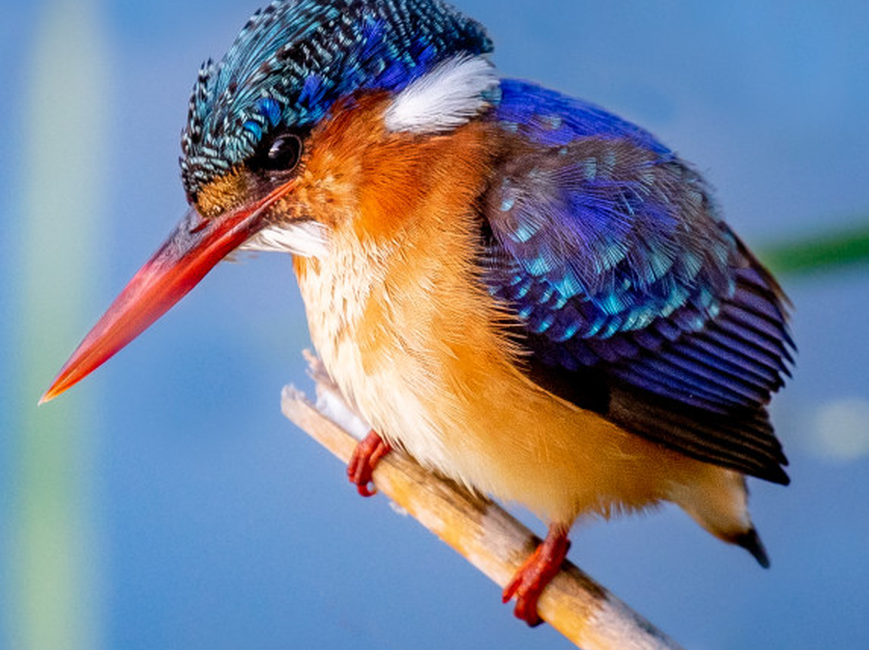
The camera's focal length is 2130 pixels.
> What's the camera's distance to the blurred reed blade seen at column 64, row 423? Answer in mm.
Approx. 276 millimetres
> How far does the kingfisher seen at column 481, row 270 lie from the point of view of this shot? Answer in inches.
Approx. 9.6 inches
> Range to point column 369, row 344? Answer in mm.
Approx. 250 millimetres
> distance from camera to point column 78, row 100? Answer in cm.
Approx. 28.4 centimetres
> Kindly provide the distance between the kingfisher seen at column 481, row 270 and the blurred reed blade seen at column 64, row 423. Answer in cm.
Approx. 6.2 centimetres
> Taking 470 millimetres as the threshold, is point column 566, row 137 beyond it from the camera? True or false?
False
